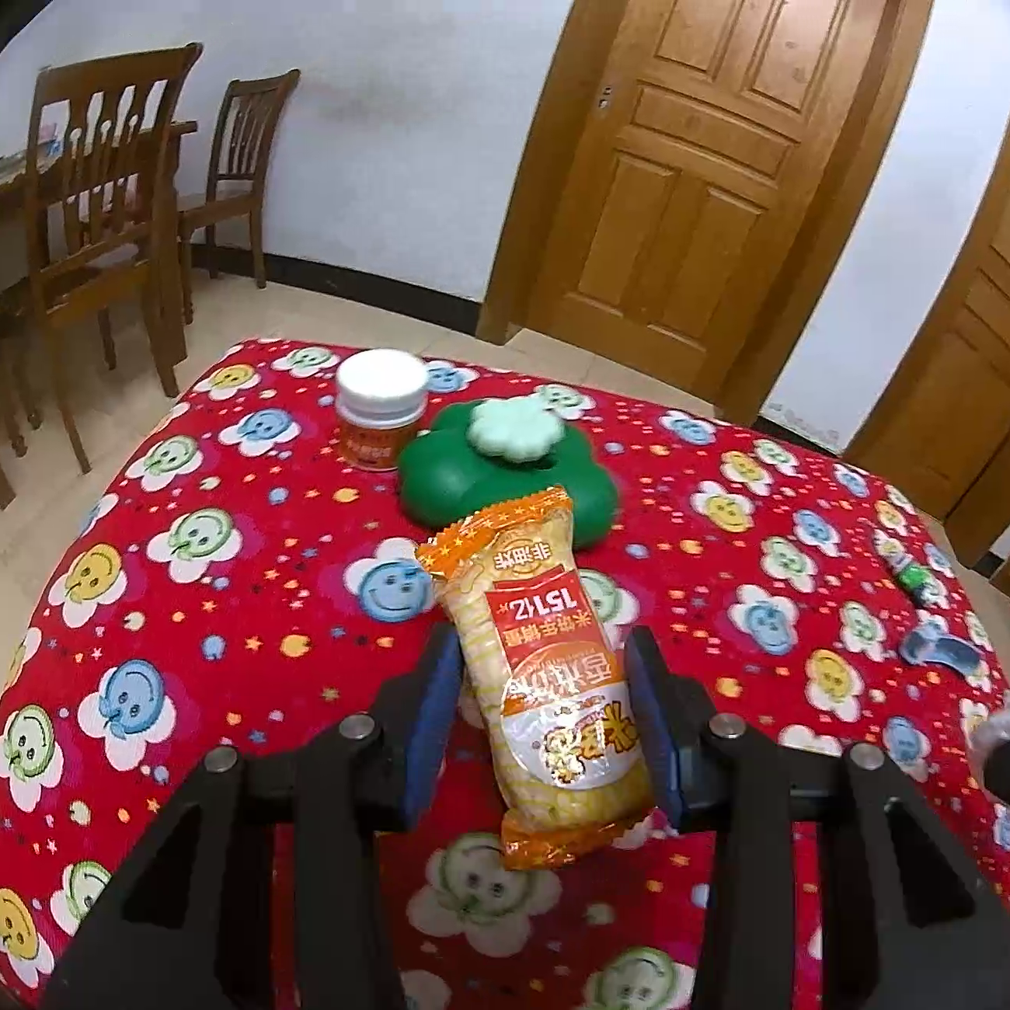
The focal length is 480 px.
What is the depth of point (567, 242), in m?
1.456
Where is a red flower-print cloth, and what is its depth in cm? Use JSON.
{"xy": [233, 618], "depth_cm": 13.6}
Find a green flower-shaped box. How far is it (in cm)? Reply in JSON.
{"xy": [448, 478], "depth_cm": 18.2}
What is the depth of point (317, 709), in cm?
12.5
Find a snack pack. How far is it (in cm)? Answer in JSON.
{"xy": [544, 667], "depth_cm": 10.9}
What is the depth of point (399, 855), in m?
0.101
